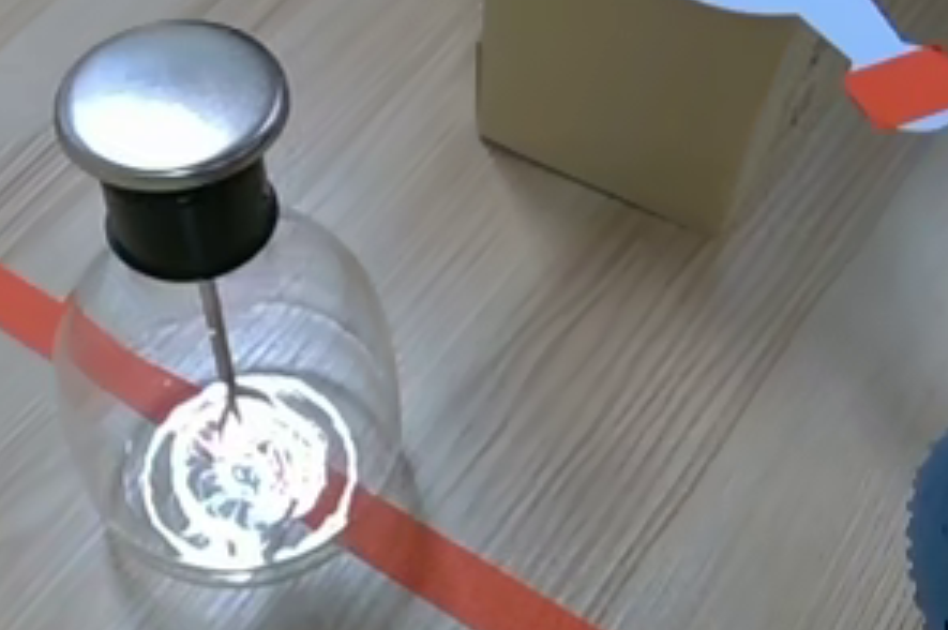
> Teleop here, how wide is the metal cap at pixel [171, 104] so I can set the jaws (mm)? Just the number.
48
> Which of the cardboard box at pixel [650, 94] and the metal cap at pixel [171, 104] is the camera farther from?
cardboard box
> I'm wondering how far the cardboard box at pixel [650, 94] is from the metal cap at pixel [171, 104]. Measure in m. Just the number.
0.190
